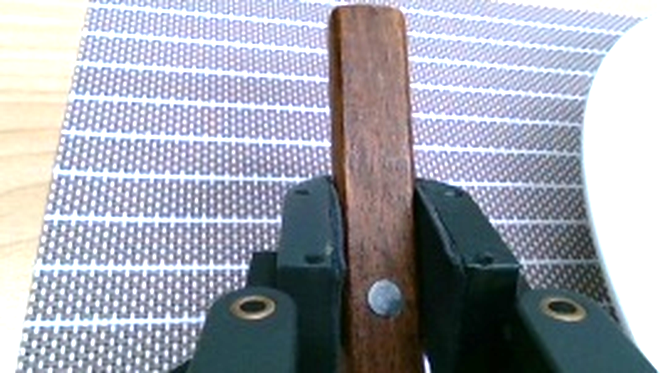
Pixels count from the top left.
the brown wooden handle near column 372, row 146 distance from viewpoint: 9.6 centimeters
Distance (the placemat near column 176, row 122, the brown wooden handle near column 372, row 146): 7.3 centimeters
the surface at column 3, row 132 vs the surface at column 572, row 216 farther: The surface at column 572, row 216
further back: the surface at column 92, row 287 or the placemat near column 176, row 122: The placemat near column 176, row 122
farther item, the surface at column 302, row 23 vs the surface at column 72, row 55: The surface at column 302, row 23
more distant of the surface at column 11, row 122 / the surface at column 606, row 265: The surface at column 11, row 122
